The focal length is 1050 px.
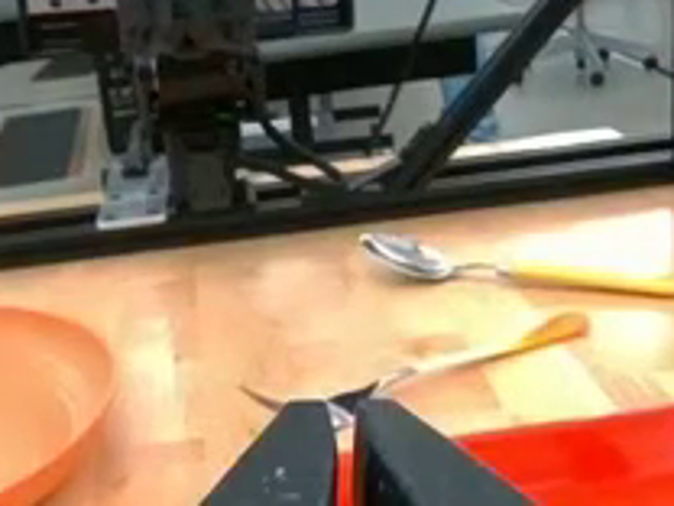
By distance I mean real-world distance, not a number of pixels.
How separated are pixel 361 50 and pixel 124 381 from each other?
679 millimetres

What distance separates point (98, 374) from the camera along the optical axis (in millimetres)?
512

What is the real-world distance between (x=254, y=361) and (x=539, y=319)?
15.8cm

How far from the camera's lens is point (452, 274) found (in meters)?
0.66

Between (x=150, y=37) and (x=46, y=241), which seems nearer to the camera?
(x=150, y=37)

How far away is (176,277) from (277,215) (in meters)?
0.10

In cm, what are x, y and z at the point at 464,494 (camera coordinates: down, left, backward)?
(1.9, -1.0, -8.3)

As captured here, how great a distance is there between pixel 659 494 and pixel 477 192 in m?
0.39

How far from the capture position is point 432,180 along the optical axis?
793 millimetres

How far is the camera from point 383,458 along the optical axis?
0.307 ft

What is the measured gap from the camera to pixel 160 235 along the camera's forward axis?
0.76 metres

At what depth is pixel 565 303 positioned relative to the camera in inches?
23.78

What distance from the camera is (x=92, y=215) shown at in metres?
0.79

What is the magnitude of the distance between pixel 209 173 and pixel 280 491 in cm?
68.9

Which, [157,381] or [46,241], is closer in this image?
[157,381]

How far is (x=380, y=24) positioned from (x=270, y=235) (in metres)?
0.51

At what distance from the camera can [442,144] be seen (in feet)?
2.53

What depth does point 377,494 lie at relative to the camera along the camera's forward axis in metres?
0.09

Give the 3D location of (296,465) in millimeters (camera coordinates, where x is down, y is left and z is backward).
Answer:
(18, 4, -90)

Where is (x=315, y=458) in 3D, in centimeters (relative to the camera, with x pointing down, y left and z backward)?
(1.8, 0.2, -9.2)
